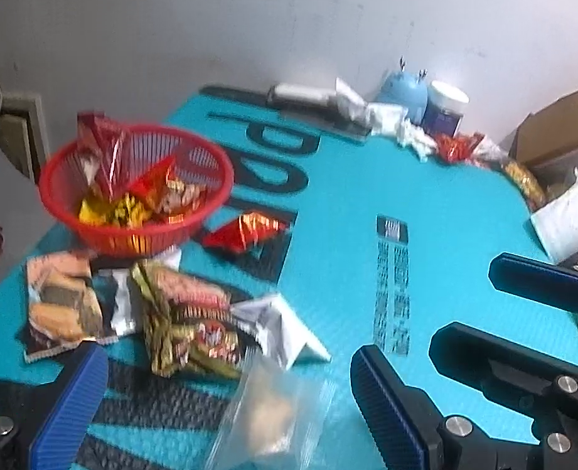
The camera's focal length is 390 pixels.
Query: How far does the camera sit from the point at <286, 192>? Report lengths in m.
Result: 0.437 m
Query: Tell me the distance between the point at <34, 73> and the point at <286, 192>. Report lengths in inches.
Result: 28.9 in
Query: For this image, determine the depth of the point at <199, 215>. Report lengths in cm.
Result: 29.3 cm
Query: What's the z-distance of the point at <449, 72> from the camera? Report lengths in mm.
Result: 612 mm
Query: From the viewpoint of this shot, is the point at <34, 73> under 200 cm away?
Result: Yep
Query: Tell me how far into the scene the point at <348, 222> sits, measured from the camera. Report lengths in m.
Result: 0.418 m
